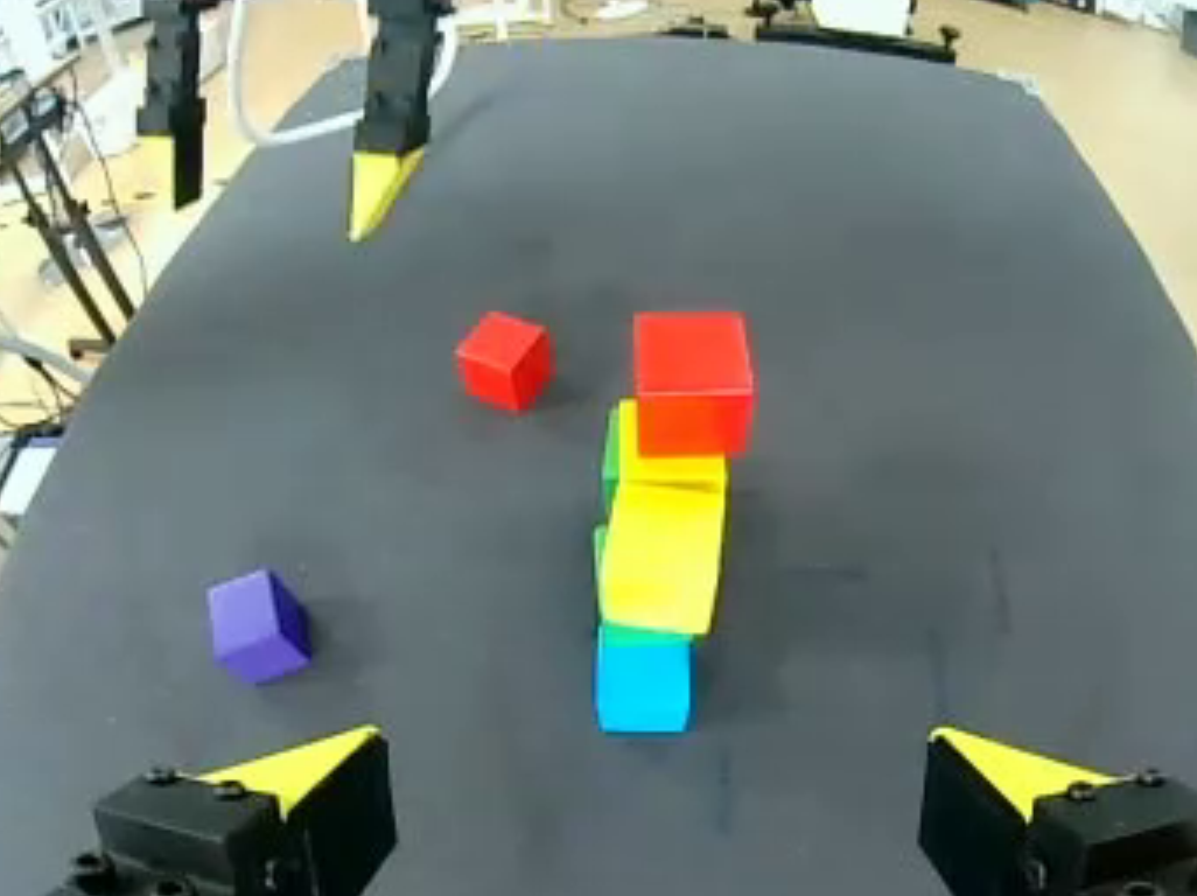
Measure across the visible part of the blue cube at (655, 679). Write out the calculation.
Real size ≈ 3.1 cm
Opposite edges: (596, 679), (691, 679)
Apparent size = 691 - 596 = 95 px
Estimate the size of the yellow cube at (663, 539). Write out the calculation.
Real size ≈ 3.8 cm
Opposite edges: (653, 627), (670, 488)
Apparent size = sqrt((670 - 653)^2 + (627 - 488)^2) = 140 px
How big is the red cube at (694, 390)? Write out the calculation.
Real size ≈ 3.8 cm
Opposite edges: (694, 316), (694, 453)
Apparent size = 453 - 316 = 137 px
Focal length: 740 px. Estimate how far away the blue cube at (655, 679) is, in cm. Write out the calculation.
Depth = focal length * real size / apparent size = 740 * 3.1 / 95 = 24.1 cm
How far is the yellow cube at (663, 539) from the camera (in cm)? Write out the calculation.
Depth = focal length * real size / apparent size = 740 * 3.8 / 140 = 20.1 cm
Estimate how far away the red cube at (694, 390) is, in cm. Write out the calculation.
Depth = focal length * real size / apparent size = 740 * 3.8 / 137 = 20.5 cm
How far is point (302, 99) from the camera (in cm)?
53.8
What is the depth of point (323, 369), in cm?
34.8
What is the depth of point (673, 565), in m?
0.192
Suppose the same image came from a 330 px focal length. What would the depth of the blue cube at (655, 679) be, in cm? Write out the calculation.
Depth = focal length * real size / apparent size = 330 * 3.1 / 95 = 10.8 cm
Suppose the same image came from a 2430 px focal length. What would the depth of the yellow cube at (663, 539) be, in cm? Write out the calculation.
Depth = focal length * real size / apparent size = 2430 * 3.8 / 140 = 66.0 cm
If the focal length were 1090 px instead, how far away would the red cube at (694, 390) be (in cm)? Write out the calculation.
Depth = focal length * real size / apparent size = 1090 * 3.8 / 137 = 30.2 cm
